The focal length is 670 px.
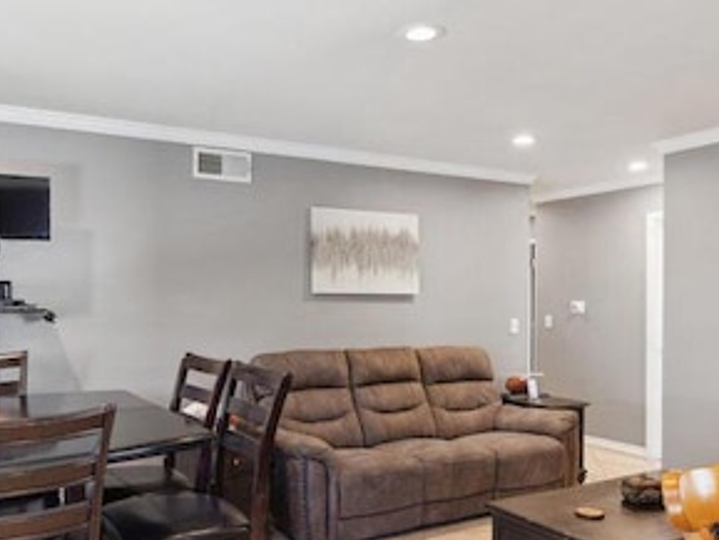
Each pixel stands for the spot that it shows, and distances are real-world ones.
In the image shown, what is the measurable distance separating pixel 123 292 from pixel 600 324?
428 centimetres

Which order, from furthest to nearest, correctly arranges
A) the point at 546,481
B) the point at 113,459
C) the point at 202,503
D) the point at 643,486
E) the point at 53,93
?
the point at 546,481 → the point at 53,93 → the point at 643,486 → the point at 202,503 → the point at 113,459

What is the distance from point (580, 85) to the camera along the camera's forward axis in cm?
359

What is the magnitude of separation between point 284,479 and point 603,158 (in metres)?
3.39

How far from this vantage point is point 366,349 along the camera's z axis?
4812 millimetres

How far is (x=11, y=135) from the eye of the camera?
3766 mm

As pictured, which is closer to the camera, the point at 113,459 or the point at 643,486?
the point at 113,459

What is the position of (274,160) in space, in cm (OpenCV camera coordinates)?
(-61, -75, 469)

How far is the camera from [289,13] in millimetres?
2639

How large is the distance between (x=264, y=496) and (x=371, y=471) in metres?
1.31

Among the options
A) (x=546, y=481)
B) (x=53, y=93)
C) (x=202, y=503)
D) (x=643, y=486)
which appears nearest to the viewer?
(x=202, y=503)

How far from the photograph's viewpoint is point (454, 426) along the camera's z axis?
4.68 metres

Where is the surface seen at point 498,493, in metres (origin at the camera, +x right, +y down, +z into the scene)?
(0.85, 1.39, 4.11)

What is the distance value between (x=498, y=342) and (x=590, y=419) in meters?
1.33

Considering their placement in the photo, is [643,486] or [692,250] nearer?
[643,486]

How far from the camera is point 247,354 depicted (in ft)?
14.8

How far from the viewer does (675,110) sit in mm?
4051

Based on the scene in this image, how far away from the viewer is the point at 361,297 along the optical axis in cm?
507

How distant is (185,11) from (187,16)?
4cm

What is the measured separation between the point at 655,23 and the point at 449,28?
0.81 metres

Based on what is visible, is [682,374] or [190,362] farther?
[682,374]

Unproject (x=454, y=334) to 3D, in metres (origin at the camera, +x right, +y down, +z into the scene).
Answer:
(0.76, 0.55, 5.53)

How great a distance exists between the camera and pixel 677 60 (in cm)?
326
